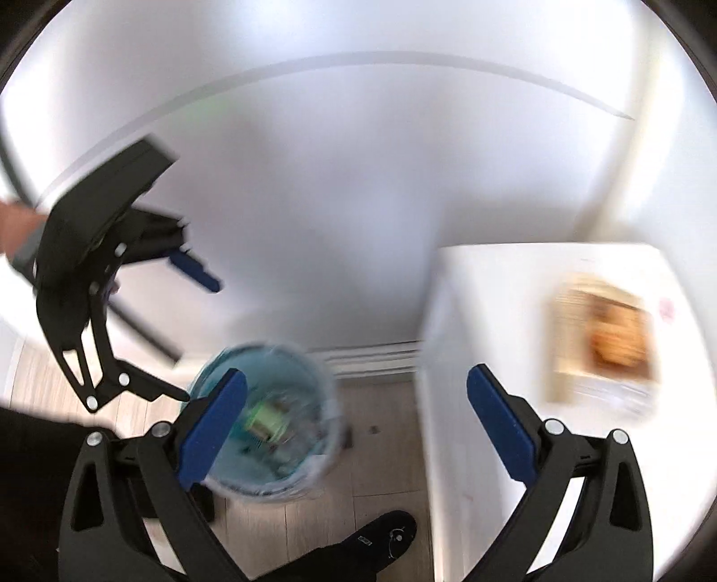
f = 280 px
1. Please determine whether pixel (438, 237) is closer to the camera than pixel (415, 108). Return a boolean.
false
2. Pixel (242, 254) and pixel (356, 143): which one is nearer to the camera?
pixel (356, 143)
3. Compute the depth of pixel (374, 247) in camera coordinates. Answer in cm. Leave out the unit.
38
4. What depth would a depth sensor at the camera report for pixel (334, 66) (cm)? Leave out the unit.
18
5. What's the depth of pixel (478, 175) in this frame (cm)? Leave out the unit.
28
